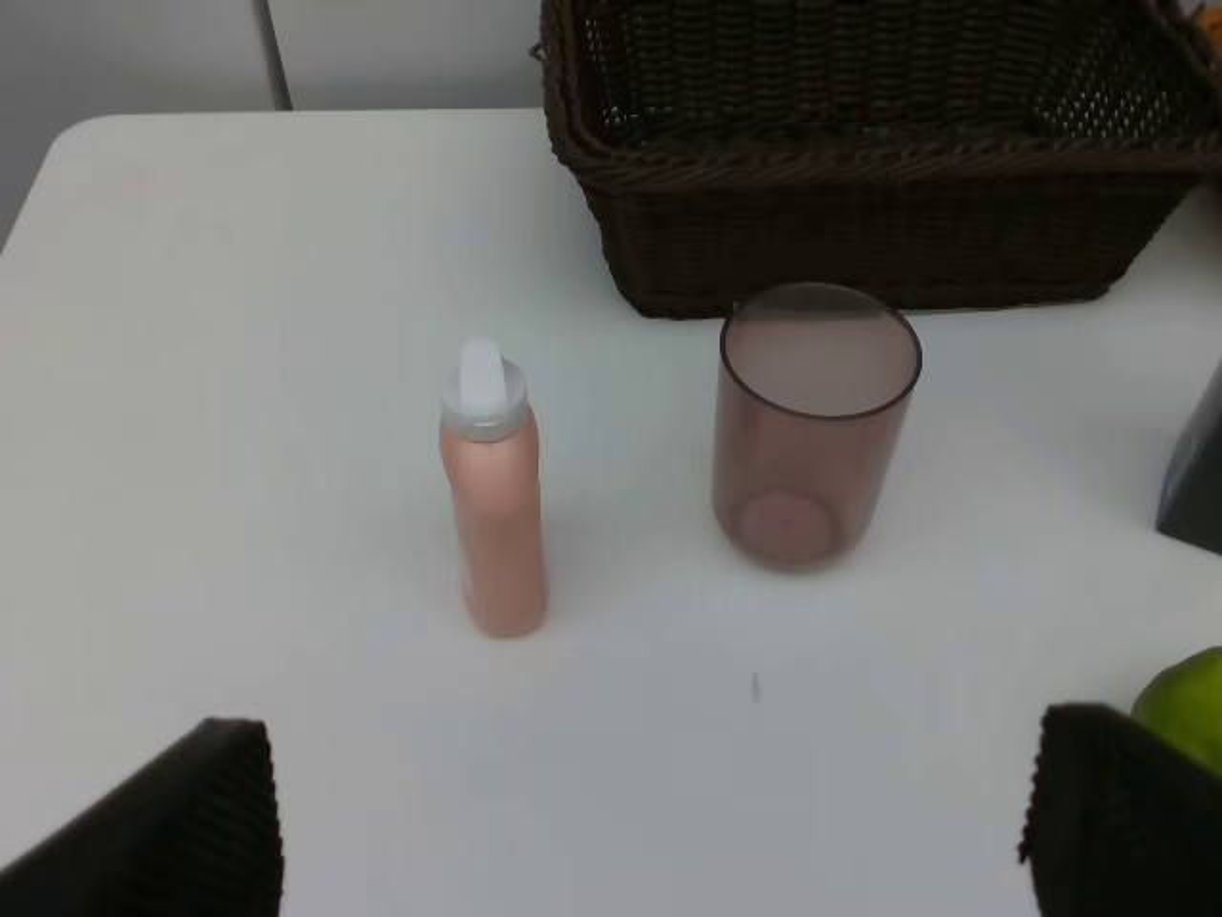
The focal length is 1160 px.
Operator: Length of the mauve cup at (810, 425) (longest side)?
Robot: 109 millimetres.
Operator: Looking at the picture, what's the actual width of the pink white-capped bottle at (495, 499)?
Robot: 30 millimetres.
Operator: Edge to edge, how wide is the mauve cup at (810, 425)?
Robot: 65 millimetres.
